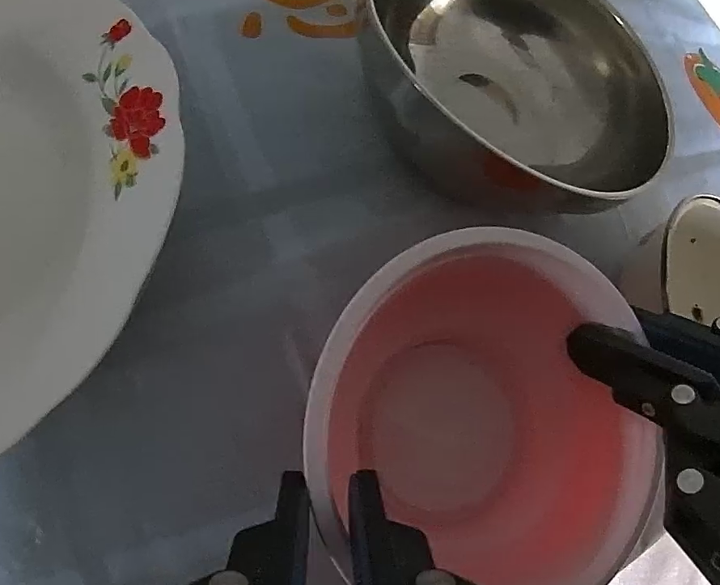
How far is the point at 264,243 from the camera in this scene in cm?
17.2

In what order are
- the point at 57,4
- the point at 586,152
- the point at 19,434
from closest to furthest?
1. the point at 19,434
2. the point at 57,4
3. the point at 586,152

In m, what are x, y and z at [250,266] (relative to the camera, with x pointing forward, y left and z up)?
(0.169, 0.038, 0.009)

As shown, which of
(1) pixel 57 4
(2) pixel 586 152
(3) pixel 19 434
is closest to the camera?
(3) pixel 19 434

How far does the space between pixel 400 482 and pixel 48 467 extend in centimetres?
12.2

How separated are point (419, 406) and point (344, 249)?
0.202 feet

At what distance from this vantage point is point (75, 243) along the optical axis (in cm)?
13.4

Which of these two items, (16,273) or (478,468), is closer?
(16,273)

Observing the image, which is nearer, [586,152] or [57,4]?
[57,4]

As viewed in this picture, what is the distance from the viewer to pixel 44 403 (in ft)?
0.33

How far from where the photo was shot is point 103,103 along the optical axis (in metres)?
0.14

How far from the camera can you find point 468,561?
0.487 feet

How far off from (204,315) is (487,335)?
9.6cm

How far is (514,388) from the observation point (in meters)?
0.17

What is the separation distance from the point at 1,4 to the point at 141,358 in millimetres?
151

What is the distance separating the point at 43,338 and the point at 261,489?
0.08 meters

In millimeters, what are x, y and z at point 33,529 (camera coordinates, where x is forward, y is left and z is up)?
(128, 111, -78)

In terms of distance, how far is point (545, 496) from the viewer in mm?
158

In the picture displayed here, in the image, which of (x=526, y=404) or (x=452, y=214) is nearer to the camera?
(x=526, y=404)

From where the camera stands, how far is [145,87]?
0.433 feet

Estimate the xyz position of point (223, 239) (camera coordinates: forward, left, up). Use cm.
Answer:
(16.9, 4.7, 1.9)

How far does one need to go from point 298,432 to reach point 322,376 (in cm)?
5.3

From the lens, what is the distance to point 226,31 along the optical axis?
0.19 meters
